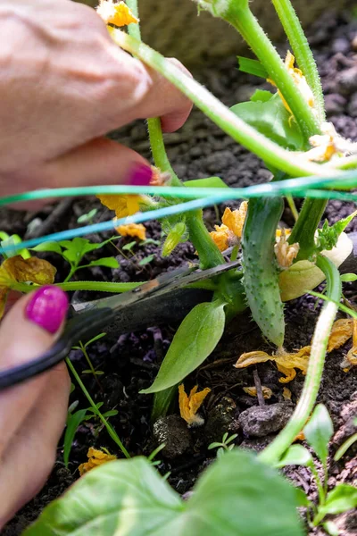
[INFO] farther one between the wilted yellow flower located at x=280, y=361 and the large green leaf located at x=162, y=508: the wilted yellow flower
[INFO] longest extent of the wilted yellow flower located at x=280, y=361: 0.042 metres
[INFO] the small seedling located at x=78, y=253 depth: 0.541 metres
[INFO] the wilted yellow flower located at x=280, y=361 width: 0.020 metres
[INFO] camera-to-small cucumber located at x=263, y=267 distance: 0.511 metres
